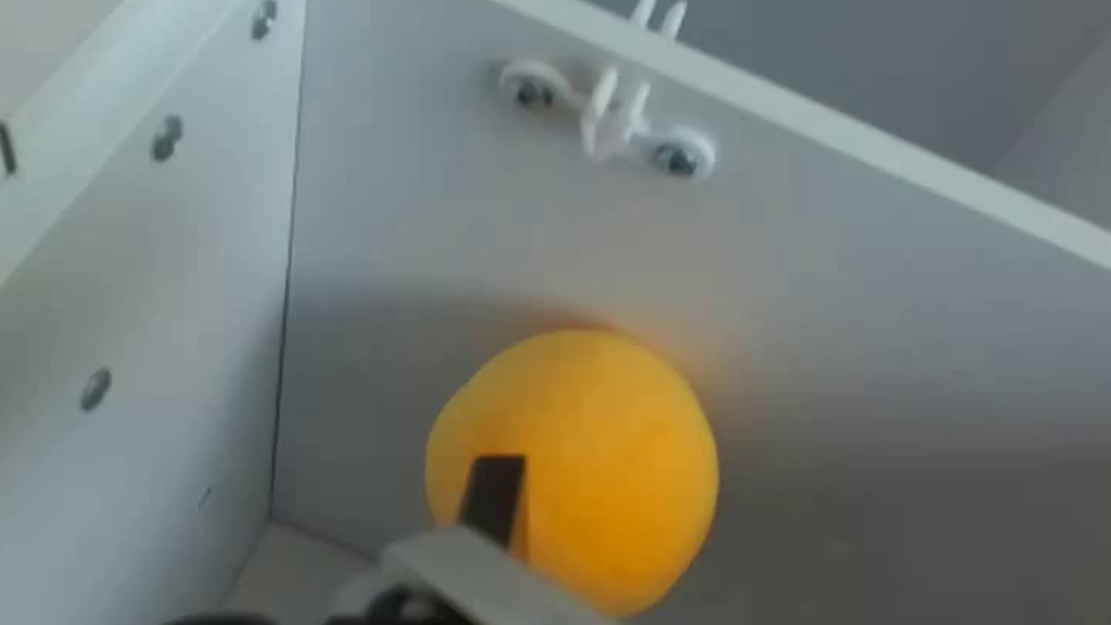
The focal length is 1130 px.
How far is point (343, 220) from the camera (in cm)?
26.2
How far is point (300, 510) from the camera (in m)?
0.401
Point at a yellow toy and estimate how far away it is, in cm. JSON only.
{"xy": [616, 472], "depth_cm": 23.4}
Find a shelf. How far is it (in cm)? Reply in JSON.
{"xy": [895, 393], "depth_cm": 25.3}
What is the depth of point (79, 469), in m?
0.198
